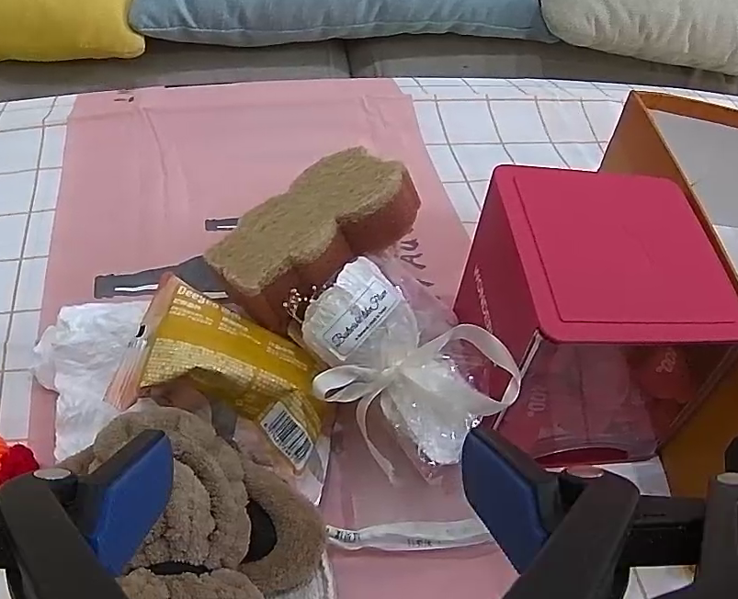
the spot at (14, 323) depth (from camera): 0.391m.
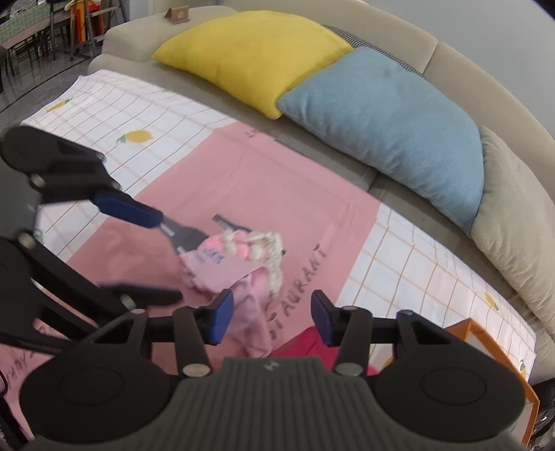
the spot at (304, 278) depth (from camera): 0.303m.
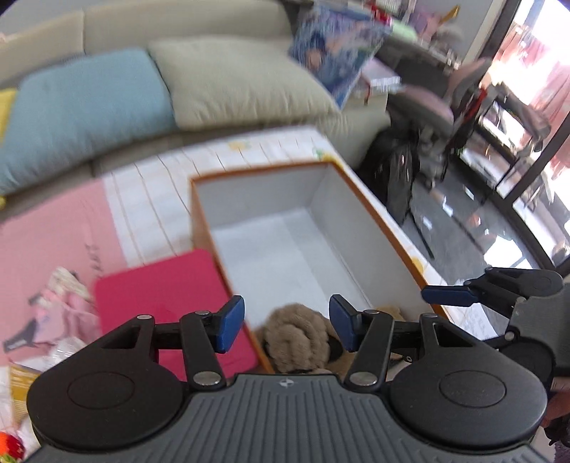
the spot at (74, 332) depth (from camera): 0.215m.
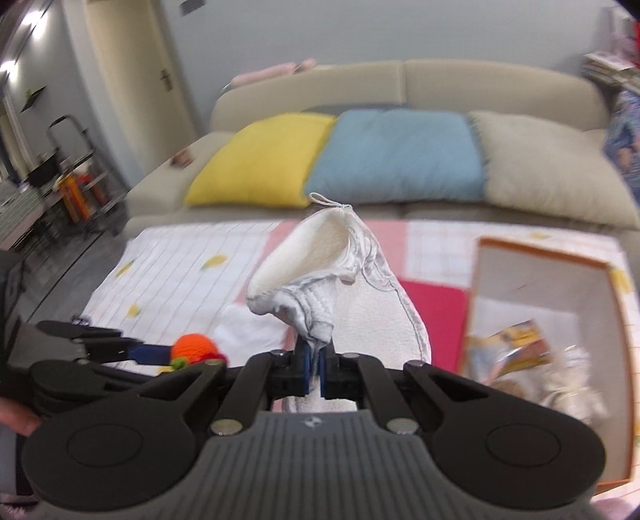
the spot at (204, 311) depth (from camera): 0.537m.
